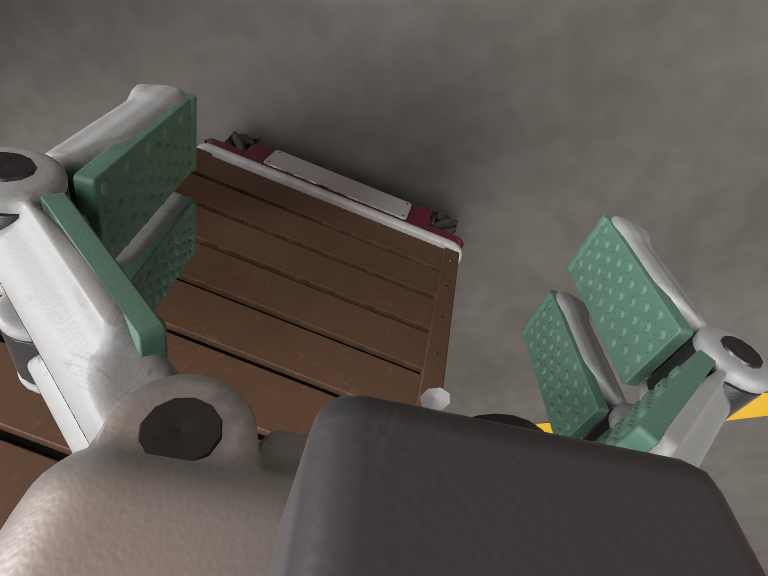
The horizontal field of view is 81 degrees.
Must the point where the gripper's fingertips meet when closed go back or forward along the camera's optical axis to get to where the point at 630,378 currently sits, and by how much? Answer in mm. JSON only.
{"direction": "back", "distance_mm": 31}

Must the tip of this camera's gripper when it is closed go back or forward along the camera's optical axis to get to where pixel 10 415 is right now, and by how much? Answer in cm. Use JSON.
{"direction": "forward", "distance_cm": 23.2}

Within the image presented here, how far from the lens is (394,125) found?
33.67 inches

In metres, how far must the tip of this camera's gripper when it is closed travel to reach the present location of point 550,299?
0.057

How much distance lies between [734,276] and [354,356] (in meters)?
0.822

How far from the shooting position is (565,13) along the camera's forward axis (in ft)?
2.310

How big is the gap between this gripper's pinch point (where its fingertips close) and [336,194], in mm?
686

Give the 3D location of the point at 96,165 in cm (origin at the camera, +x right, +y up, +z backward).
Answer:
(-5.1, 2.2, -7.9)

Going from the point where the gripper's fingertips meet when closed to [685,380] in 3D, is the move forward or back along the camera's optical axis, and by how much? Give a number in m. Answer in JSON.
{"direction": "back", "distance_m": 0.054}

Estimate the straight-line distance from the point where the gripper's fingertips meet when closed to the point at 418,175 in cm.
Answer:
79.8

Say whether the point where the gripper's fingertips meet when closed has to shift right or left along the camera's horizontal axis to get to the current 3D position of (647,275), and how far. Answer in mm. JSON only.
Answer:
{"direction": "right", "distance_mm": 62}

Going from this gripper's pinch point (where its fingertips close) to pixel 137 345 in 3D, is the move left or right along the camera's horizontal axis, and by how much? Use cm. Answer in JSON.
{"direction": "left", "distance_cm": 3.3}

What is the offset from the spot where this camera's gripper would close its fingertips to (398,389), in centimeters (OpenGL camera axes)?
(1.6, -13.4, -38.5)

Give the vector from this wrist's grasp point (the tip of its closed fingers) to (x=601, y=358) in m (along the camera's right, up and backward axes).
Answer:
(0.061, -0.037, 0.008)

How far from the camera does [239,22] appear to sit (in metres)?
0.805

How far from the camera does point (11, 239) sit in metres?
0.067

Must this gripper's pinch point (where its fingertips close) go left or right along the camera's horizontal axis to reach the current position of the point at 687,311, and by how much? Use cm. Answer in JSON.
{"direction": "right", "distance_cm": 6.6}

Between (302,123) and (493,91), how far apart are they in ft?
1.209

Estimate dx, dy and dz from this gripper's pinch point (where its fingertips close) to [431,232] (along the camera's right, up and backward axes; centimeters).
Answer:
(8.4, 8.3, -67.1)

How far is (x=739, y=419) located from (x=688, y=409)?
134.1cm
